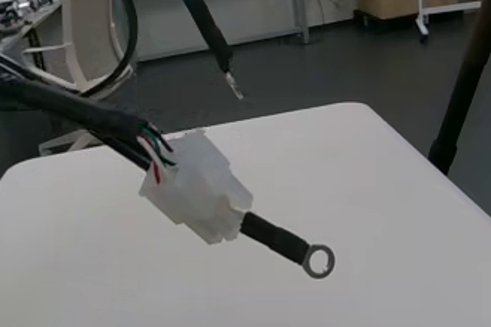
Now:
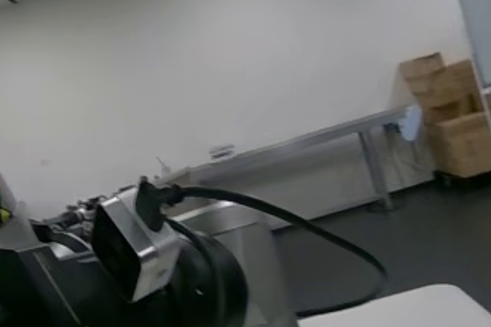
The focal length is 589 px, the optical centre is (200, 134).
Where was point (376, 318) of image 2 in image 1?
[284, 128]
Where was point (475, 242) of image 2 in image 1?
[381, 80]
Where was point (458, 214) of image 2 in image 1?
[371, 53]
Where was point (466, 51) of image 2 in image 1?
out of view
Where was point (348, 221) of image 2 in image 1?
[265, 51]
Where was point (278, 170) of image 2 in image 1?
out of view
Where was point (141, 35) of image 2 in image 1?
out of view
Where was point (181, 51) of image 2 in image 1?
out of view
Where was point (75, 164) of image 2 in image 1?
out of view
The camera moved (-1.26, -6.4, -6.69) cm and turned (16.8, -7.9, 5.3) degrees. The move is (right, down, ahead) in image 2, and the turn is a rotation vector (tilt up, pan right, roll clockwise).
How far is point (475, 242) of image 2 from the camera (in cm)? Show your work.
Match in image 1: (381, 80)
Lens distortion: small
Without the rotation = (381, 80) rotated by (-16.8, 7.9, -5.3) degrees = (480, 234)
Parallax in y = 234 - 242 = -8 px, too small to triangulate
Estimated depth: about 363.9 cm
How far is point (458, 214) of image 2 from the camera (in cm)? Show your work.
Match in image 1: (371, 53)
Lens distortion: small
Without the rotation = (371, 53) rotated by (-16.8, 7.9, -5.3) degrees = (463, 207)
Parallax in y = 207 - 214 = -7 px, too small to triangulate
Estimated depth: about 429.6 cm
